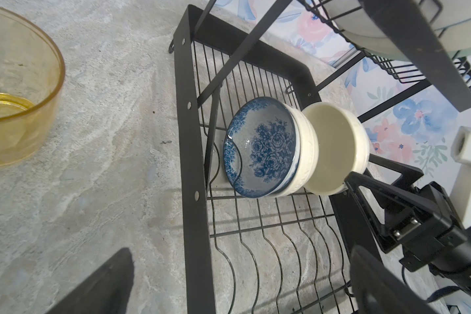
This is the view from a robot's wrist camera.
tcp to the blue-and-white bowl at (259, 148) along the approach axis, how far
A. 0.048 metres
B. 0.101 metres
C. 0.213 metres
C
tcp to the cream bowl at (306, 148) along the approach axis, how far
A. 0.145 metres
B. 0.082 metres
A
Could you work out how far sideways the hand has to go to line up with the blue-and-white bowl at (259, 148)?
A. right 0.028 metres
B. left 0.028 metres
A
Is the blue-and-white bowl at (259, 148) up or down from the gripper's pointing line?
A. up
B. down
B
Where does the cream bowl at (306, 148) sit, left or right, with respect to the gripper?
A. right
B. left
A
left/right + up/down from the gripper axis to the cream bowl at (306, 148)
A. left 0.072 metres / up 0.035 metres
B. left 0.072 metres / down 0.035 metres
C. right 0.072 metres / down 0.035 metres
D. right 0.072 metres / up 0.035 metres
C
